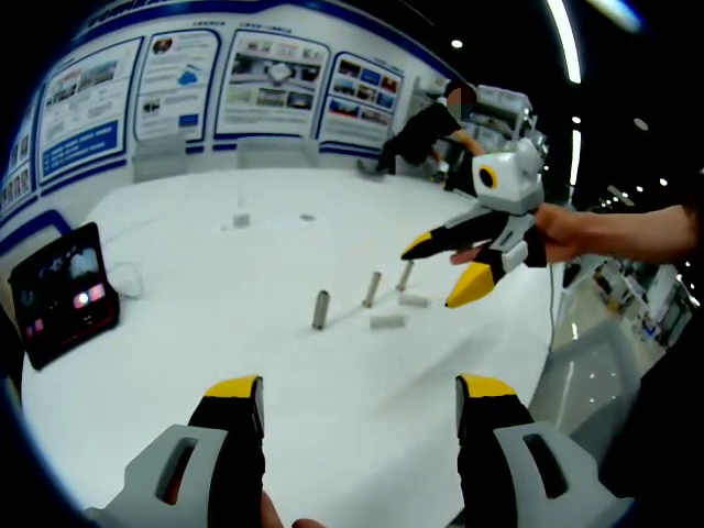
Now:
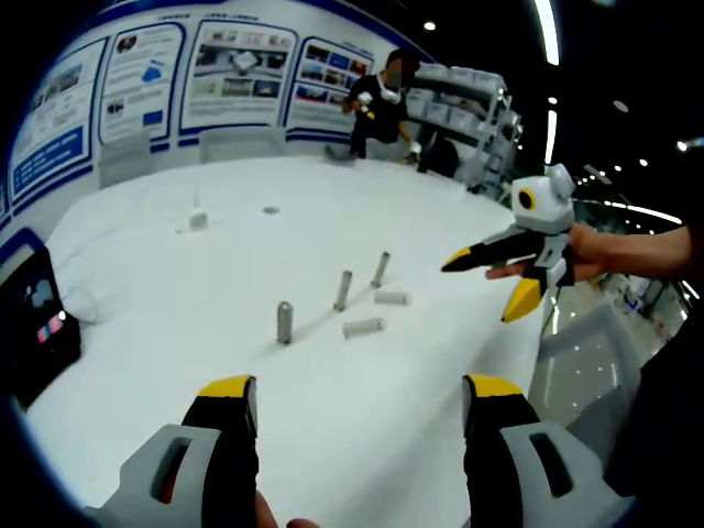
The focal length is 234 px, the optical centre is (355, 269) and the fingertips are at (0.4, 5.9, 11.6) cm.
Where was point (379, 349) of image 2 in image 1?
[401, 342]
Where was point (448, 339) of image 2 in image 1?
[462, 339]
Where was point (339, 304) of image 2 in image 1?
[367, 301]
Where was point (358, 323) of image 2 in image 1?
[383, 318]
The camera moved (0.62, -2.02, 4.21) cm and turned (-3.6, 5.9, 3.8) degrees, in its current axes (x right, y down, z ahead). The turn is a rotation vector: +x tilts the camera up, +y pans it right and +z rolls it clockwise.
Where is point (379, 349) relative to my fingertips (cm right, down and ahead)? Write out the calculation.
In image 1: (401, 342)
Lens distortion: small
Corrected for the turn = (401, 342) rotated by (3.6, -5.9, -3.8) degrees = (380, 323)
Parallax in y = 323 - 349 = -26 px
Pixels from centre = 323 - 269 = 54 px
Depth = (focal length * move down - pixels from centre * move ahead) / parallax = (234 * (-2.02) - 54 * 4.21) / (-26) = (-472.68 - 227.34) / (-26) = -700.02 / (-26) = 26.9 cm
Right of the camera ≈ 2.9 cm
Down from the camera ≈ 9.6 cm
Offset = (right, down, depth) - fingertips = (2.9, 9.6, 26.9) - (0.4, 5.9, 11.6) = (2.5, 3.7, 15.3) cm
Between the fingers? no
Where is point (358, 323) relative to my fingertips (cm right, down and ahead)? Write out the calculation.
In image 1: (383, 318)
Lens distortion: small
Corrected for the turn = (383, 318) rotated by (3.6, -5.9, -3.8) degrees = (361, 301)
Parallax in y = 301 - 323 = -22 px
Pixels from centre = 301 - 269 = 32 px
Depth = (focal length * move down - pixels from centre * move ahead) / parallax = (234 * (-2.02) - 32 * 4.21) / (-22) = (-472.68 - 134.72) / (-22) = -607.4 / (-22) = 27.6 cm
Right of the camera ≈ 0.3 cm
Down from the camera ≈ 6.6 cm
Offset = (right, down, depth) - fingertips = (0.3, 6.6, 27.6) - (0.4, 5.9, 11.6) = (-0.1, 0.7, 16.0) cm
Between the fingers? no
